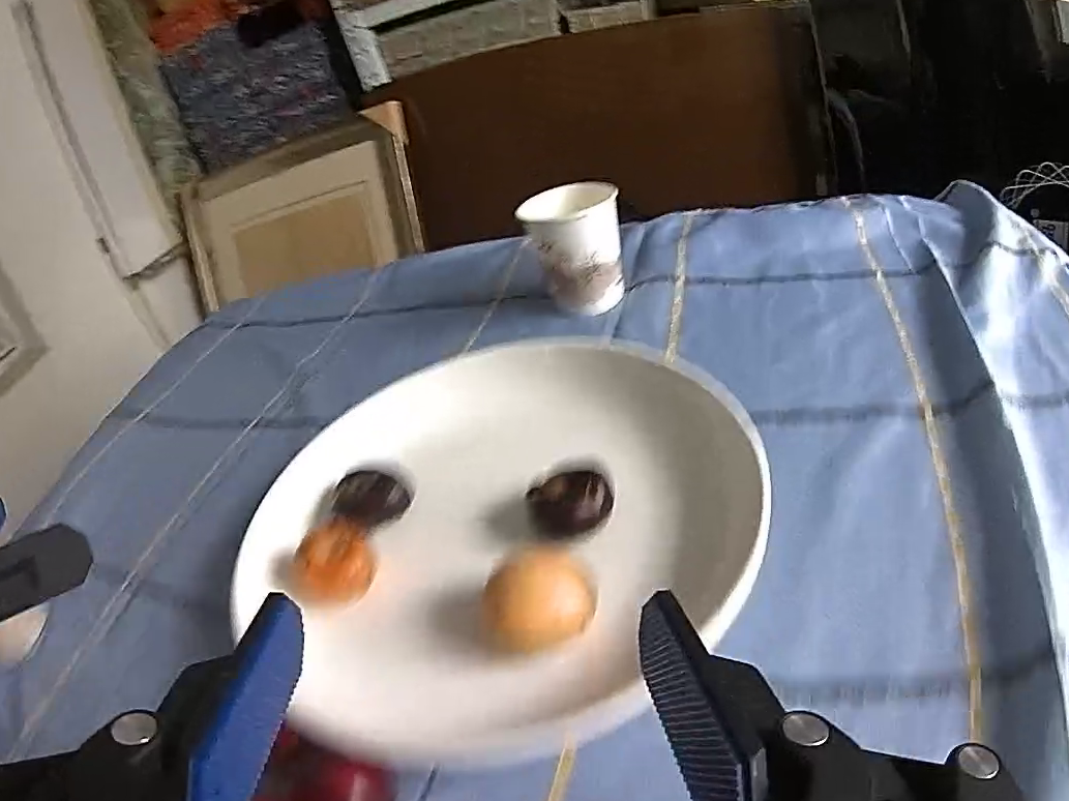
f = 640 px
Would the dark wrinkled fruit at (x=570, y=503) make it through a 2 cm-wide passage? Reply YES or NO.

NO

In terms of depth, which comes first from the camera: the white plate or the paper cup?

Going with the white plate.

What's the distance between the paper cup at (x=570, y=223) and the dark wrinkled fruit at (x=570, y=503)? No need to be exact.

Roughly 22 cm.

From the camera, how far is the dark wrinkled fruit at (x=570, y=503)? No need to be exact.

Its depth is about 28 cm.

